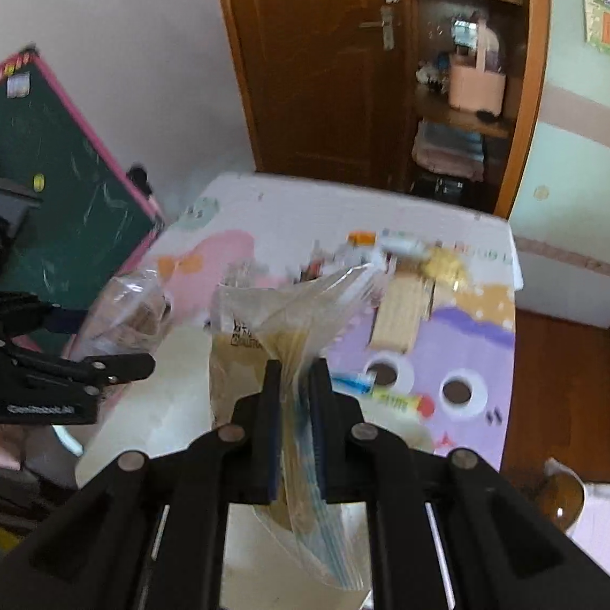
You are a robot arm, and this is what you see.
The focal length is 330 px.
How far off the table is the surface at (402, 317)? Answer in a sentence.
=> Its height is 0.017 metres.
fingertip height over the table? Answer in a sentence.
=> I'd estimate 0.256 metres.
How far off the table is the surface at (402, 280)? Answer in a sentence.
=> Its height is 0.023 metres.
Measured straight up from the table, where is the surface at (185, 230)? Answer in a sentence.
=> Its height is 0.000 metres.
